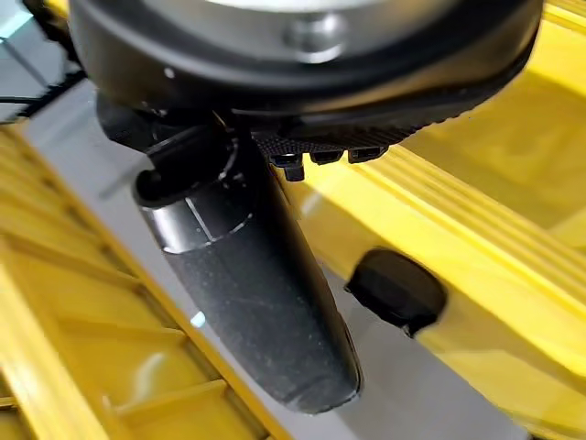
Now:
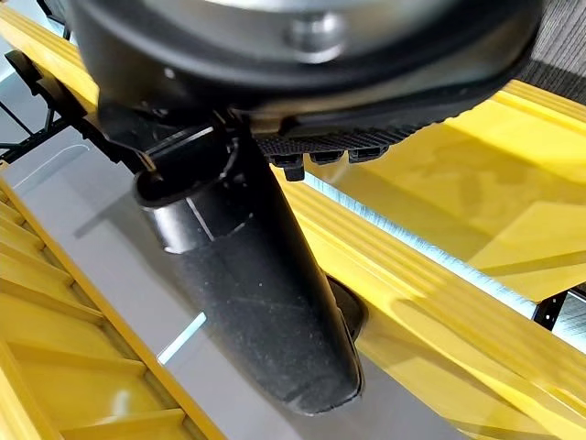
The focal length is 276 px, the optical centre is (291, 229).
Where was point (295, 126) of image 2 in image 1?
on the gripper
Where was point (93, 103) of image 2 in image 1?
hidden
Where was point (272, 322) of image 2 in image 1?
on the gripper
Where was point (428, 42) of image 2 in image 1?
on the gripper
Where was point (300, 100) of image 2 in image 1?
on the gripper
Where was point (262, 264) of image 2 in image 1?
on the gripper
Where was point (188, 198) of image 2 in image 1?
on the gripper
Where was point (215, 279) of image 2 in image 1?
on the gripper
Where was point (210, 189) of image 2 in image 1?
on the gripper
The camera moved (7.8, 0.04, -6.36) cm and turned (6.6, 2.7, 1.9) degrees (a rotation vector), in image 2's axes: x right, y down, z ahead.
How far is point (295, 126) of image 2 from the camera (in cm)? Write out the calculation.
Match in image 1: it moves with the camera, so can't triangulate
Depth ≈ 6.3 cm
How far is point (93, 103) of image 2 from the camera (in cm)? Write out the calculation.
Match in image 1: hidden, so can't triangulate
Depth ≈ 68.0 cm
